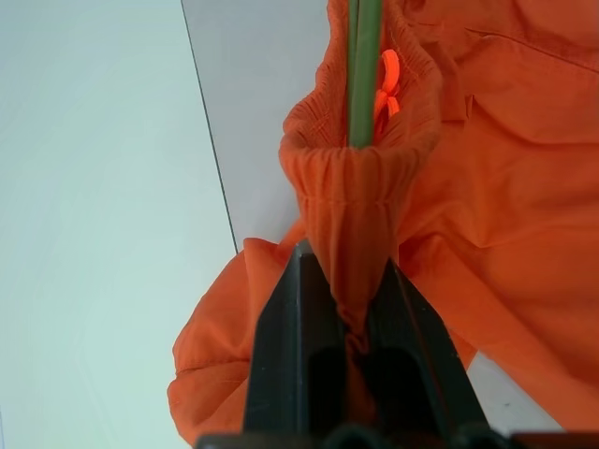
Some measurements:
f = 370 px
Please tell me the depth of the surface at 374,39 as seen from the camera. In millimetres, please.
Approx. 73 mm.
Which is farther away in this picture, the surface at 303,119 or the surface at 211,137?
The surface at 211,137.
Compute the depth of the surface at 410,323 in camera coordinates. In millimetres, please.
Approx. 62 mm.
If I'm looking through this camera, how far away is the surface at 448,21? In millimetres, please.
Approx. 204 mm.
